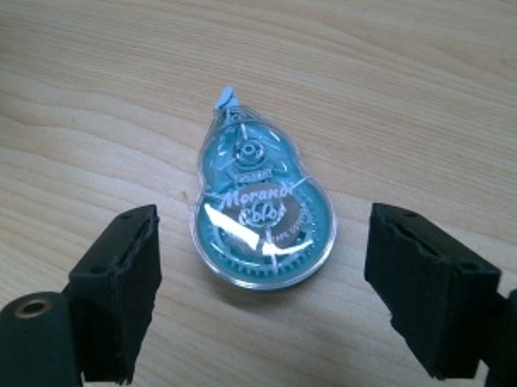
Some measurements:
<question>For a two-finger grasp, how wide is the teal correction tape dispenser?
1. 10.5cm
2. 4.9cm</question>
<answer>2. 4.9cm</answer>
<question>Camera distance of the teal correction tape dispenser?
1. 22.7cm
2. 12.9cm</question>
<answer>2. 12.9cm</answer>
